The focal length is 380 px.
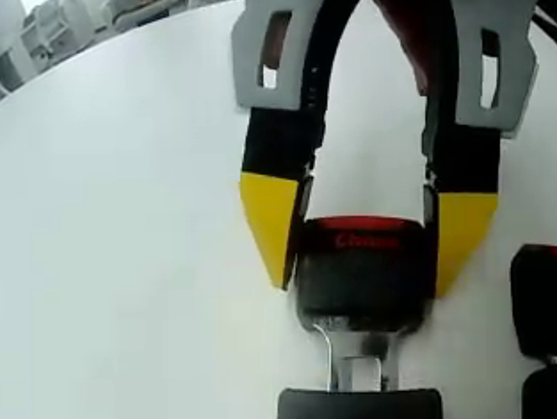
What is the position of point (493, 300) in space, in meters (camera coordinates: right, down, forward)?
(0.089, 0.034, 0.135)

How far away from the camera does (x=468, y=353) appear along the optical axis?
0.123 meters

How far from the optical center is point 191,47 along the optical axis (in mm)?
362

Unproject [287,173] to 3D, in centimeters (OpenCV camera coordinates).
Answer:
(0.3, -1.2, 12.7)

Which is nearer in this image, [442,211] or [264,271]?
[442,211]

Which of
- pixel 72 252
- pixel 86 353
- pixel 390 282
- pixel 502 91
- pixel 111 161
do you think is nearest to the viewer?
pixel 502 91

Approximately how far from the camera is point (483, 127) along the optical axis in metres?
0.109

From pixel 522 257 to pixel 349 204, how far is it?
0.085 metres

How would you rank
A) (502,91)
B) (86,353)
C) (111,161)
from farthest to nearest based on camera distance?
(111,161), (86,353), (502,91)

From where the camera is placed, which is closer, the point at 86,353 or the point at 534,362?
the point at 534,362

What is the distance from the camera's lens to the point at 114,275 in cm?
18.2

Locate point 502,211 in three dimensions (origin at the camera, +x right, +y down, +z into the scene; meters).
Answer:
(0.110, -0.005, 0.165)

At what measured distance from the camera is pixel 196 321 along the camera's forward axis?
15.4cm

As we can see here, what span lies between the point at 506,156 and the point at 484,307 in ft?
0.346

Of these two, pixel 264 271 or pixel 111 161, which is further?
pixel 111 161

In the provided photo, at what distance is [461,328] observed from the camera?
13.0 cm

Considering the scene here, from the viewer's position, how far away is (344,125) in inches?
8.82

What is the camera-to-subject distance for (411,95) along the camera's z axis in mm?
240

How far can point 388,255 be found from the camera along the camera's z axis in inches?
5.13

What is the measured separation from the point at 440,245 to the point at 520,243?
6.4 centimetres

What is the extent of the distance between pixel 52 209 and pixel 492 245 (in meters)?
0.271

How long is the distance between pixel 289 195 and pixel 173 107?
0.620 ft

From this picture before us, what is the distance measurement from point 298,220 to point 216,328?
0.057m
